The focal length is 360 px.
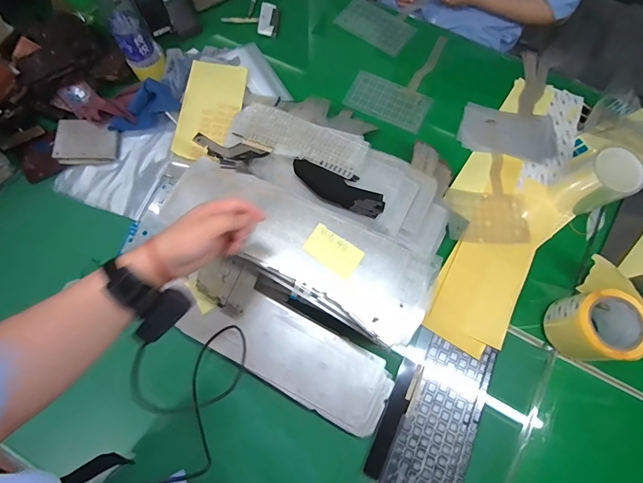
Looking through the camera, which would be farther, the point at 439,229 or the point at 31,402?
the point at 439,229

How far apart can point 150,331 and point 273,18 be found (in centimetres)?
81.5

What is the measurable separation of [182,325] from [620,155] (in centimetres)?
82.3

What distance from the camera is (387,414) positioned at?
62.4 cm

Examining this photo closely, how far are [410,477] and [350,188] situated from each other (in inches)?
19.35

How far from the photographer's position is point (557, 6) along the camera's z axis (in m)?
0.941

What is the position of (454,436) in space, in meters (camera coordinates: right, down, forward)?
(0.226, 0.334, 0.622)

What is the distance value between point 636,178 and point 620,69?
1.629m

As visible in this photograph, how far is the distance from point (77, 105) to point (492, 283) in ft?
3.050

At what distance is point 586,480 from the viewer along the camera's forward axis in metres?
0.878

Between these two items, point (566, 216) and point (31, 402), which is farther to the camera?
point (566, 216)

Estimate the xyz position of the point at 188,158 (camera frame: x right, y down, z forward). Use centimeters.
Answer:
(-27.5, -17.1, 73.3)

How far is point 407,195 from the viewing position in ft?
2.100

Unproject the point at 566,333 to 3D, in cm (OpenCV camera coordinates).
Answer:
(42.2, 15.8, 63.2)

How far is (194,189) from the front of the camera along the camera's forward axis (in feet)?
2.003

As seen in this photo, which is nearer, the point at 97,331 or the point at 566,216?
the point at 97,331

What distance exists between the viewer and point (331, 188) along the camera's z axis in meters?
0.611

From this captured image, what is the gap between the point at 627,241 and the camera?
786mm

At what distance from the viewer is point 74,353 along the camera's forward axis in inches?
14.65

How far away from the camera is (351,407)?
1.976 ft

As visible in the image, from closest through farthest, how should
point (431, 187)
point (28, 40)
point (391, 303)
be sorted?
point (391, 303) → point (431, 187) → point (28, 40)

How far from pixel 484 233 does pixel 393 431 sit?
1.334 feet

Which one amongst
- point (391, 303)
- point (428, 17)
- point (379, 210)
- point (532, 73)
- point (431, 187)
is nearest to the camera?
point (391, 303)
